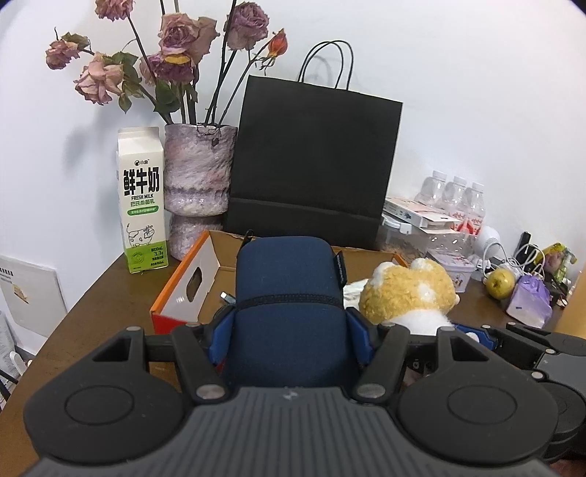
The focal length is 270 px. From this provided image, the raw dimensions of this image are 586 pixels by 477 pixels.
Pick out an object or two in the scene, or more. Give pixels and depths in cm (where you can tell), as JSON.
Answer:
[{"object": "purple tissue pack", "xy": [530, 301]}, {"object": "navy blue pouch", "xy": [287, 293], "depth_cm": 14.2}, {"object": "table", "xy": [91, 303], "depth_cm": 31.2}, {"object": "tall black paper bag", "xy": [310, 162], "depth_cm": 41.4}, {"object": "open orange cardboard box", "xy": [183, 289], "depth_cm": 31.0}, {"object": "milk carton", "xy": [141, 200], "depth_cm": 37.1}]

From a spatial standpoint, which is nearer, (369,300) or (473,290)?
(369,300)

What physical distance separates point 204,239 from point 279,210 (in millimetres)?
128

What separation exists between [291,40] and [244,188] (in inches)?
12.20

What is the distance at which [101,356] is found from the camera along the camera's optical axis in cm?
6.8

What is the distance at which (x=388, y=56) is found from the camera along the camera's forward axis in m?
0.43

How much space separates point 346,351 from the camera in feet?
0.40

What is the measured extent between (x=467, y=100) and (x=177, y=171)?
2.041 feet

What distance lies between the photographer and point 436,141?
0.51 metres

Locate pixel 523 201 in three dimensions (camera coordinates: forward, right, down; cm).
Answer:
(56.6, 66.3, -12.4)

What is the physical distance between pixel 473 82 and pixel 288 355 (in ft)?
2.24

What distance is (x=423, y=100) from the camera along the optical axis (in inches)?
18.57

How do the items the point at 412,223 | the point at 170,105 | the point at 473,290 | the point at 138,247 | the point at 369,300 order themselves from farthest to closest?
the point at 473,290 > the point at 412,223 > the point at 138,247 > the point at 170,105 > the point at 369,300

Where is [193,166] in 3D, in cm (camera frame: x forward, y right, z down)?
(38.6, -15.0, -12.0)

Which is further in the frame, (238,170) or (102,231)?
(102,231)

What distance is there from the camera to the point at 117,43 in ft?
1.25

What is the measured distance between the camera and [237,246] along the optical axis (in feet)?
1.47

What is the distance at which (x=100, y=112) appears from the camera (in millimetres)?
441
